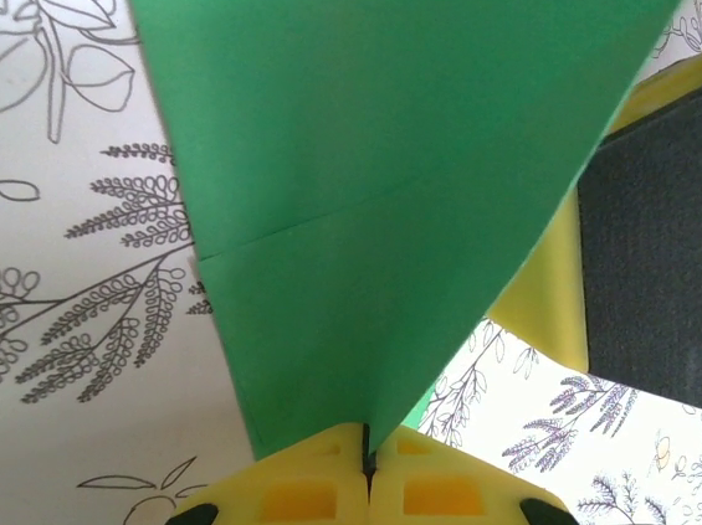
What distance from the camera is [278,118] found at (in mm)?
87

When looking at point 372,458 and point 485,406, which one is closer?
point 372,458

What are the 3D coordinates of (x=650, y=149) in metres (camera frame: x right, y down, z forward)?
(0.042, -0.016, 0.066)

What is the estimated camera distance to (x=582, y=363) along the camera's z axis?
0.079 metres

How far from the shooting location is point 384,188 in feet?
0.300

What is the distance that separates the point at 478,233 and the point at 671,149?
32 millimetres

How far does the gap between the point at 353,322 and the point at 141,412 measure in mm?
40

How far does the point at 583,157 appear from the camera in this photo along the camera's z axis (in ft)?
0.236

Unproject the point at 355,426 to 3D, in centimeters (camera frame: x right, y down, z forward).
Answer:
(0.1, 3.0, 8.7)

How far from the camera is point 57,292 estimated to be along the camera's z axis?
7.3cm

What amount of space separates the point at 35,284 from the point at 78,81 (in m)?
0.031

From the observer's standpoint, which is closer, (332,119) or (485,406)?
(332,119)

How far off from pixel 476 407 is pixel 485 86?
79 mm

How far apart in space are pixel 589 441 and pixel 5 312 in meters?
0.161

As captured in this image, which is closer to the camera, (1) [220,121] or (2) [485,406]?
(1) [220,121]

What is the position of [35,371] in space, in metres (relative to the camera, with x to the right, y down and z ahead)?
(-0.048, 0.017, 0.073)

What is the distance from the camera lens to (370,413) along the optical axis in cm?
9.3

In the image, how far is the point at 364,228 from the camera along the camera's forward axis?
0.302 ft

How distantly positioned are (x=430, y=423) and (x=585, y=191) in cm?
6.9

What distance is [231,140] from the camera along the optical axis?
85mm

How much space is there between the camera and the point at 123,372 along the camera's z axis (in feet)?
0.261
